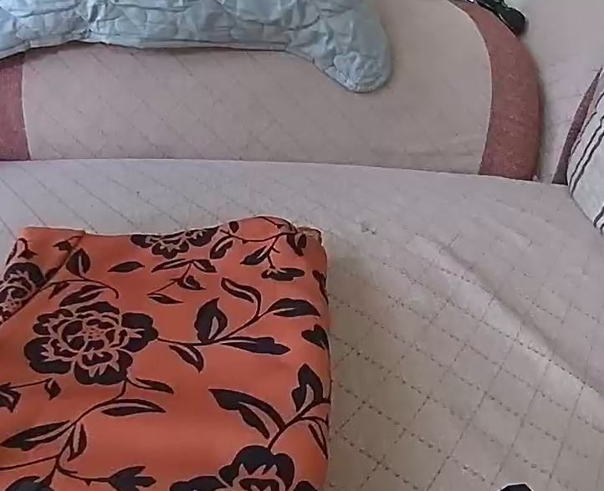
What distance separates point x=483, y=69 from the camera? 66.0 centimetres from the camera.
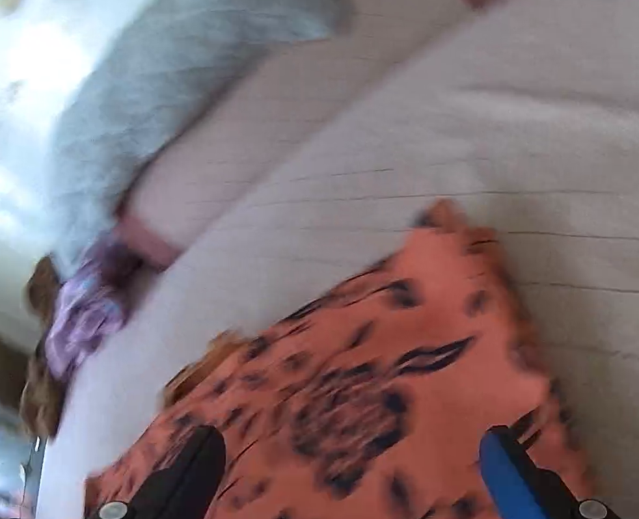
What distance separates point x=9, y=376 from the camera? 103.6 centimetres from the camera.
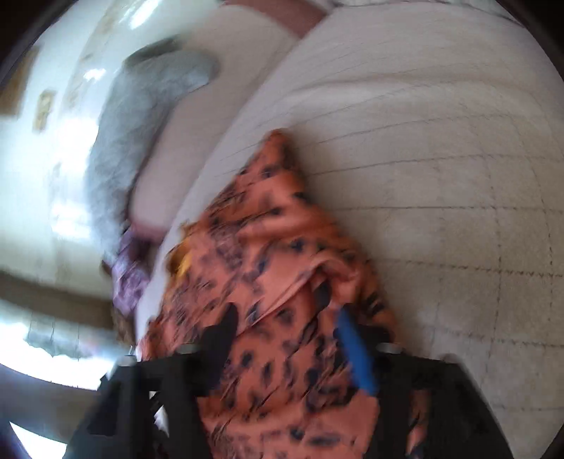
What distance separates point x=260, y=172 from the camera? 20.2 centimetres from the camera.
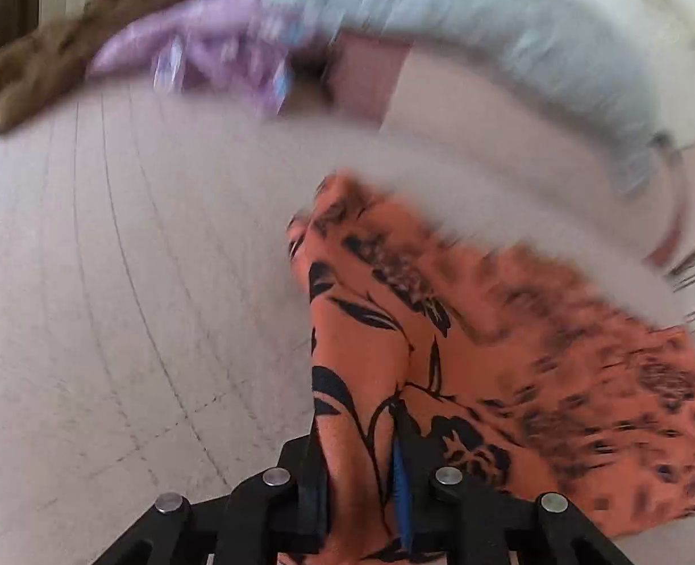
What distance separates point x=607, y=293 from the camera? 39.0 centimetres from the camera.
